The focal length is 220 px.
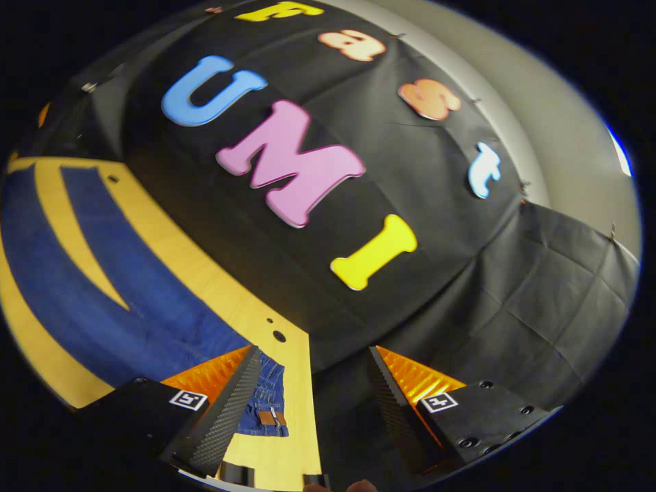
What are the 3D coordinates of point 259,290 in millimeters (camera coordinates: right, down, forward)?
(-249, 185, 752)

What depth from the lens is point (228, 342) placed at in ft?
1.43

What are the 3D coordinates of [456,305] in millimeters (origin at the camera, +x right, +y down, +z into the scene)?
(509, 259, 721)

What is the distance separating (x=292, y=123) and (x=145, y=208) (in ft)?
1.95

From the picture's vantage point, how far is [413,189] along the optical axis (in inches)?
25.64

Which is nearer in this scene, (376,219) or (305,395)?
(305,395)

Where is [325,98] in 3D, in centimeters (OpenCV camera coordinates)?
(0.2, -49.5, 51.0)

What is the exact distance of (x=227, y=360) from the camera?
106 mm

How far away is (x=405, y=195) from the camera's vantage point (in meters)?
0.65

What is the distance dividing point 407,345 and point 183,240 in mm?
943

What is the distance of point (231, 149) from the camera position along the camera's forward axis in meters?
0.55

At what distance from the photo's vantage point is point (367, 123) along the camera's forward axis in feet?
1.84

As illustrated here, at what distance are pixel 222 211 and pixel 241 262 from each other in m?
0.21

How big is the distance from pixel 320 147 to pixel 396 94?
1.135ft

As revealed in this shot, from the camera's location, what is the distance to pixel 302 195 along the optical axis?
0.62 meters

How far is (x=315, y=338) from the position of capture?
2.758 feet

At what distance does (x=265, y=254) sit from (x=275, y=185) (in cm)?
25.6

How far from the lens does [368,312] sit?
0.80 m

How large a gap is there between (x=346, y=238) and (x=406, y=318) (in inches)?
18.65

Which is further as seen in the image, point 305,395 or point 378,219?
point 378,219
